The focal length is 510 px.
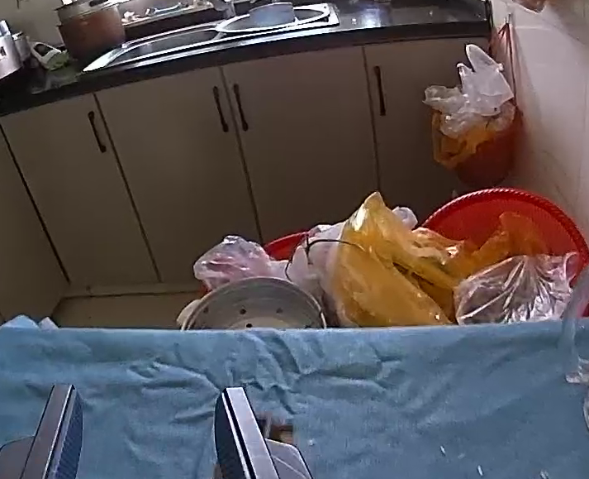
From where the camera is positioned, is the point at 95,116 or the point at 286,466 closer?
the point at 286,466

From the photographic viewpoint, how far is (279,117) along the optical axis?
4.305 ft

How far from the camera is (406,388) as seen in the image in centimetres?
39.5

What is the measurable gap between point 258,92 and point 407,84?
1.271ft

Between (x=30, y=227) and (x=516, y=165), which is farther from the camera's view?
(x=30, y=227)

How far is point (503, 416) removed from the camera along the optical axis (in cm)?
35.9

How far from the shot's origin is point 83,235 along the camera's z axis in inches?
61.94

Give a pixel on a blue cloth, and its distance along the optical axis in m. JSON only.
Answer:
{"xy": [402, 400], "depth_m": 0.385}

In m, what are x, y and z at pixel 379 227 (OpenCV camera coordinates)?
(0.127, -0.017, 0.743)

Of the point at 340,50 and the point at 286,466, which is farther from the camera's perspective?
the point at 340,50

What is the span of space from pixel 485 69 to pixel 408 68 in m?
0.276

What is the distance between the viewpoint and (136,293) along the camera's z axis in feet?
5.542

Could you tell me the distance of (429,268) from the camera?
752mm

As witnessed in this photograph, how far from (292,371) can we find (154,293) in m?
1.346

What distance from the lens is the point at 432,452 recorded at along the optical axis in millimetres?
343

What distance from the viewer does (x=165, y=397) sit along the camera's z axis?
0.407 metres

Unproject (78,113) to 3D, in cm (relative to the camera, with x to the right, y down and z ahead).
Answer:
(-59.9, -36.9, 132.1)

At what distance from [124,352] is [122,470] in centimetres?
13.5
